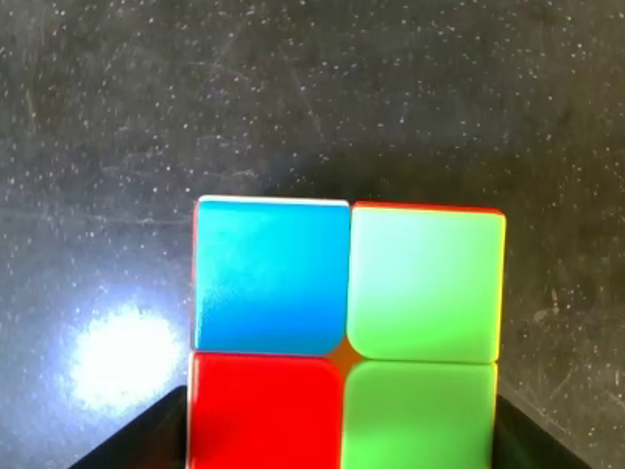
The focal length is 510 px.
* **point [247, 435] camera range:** 8.1 cm.
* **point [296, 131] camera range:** 13.3 cm.
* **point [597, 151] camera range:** 13.0 cm.
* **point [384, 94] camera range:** 13.2 cm.
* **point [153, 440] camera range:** 7.4 cm.
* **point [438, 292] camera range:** 8.1 cm.
